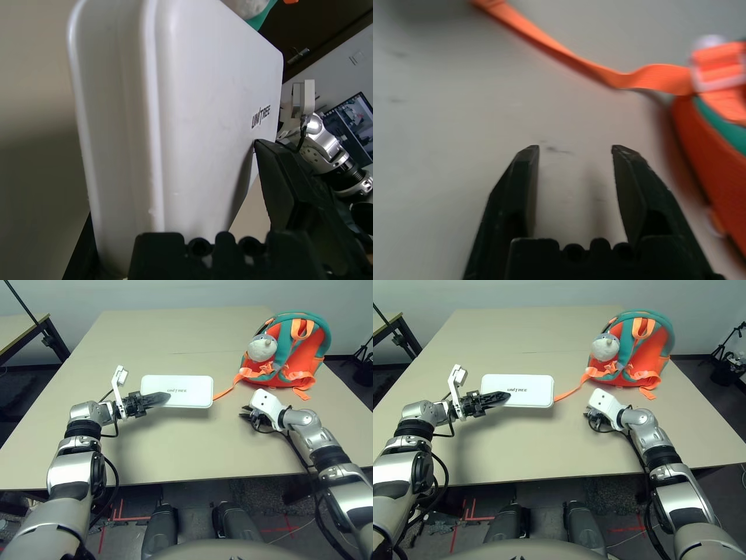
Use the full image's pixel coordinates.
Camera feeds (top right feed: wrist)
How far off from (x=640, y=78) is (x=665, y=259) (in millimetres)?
168

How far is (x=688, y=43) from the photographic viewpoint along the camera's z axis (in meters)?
0.304

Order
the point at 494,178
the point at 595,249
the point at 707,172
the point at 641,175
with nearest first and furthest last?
the point at 595,249
the point at 641,175
the point at 494,178
the point at 707,172

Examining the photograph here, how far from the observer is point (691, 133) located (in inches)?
7.26

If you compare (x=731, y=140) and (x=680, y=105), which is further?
(x=680, y=105)

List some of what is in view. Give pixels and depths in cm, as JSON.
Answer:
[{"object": "orange strap", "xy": [606, 72], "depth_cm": 18.9}]

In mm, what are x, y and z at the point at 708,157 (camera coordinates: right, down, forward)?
(116, 14, 167)

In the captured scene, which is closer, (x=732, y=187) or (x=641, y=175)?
(x=641, y=175)

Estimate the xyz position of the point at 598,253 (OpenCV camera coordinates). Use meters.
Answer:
(0.012, 0.031, 0.061)

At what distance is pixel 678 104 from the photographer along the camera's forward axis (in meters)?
0.200

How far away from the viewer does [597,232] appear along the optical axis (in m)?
0.145

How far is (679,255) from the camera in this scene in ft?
0.200

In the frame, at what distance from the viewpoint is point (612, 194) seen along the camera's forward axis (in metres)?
0.163

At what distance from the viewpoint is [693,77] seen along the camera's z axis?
161mm

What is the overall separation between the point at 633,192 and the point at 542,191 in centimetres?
6.2

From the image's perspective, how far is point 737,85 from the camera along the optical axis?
145mm

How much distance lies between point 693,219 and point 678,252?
6.24 inches

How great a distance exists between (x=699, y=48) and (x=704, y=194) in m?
0.131
